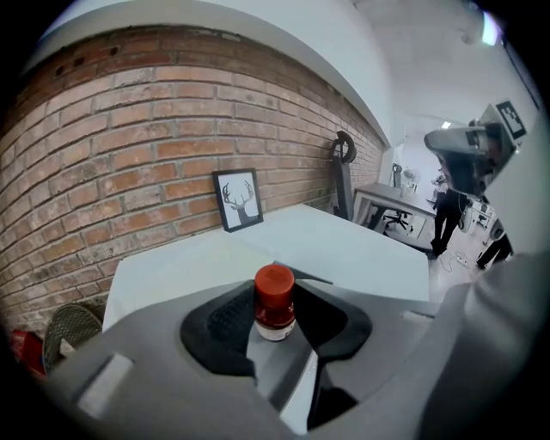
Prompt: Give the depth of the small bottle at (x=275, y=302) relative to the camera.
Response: Depth: 8.7 cm.

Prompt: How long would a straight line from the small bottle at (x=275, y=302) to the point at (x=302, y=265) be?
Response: approx 23.1 cm

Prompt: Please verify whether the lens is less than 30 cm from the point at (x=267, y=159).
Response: No

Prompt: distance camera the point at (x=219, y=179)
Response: The point at (x=219, y=179) sits about 37.8 cm away.

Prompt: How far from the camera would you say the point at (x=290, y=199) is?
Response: It's 64.0 cm away.

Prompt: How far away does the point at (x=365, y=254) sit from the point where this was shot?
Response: The camera is 32.7 cm from the point at (x=365, y=254).

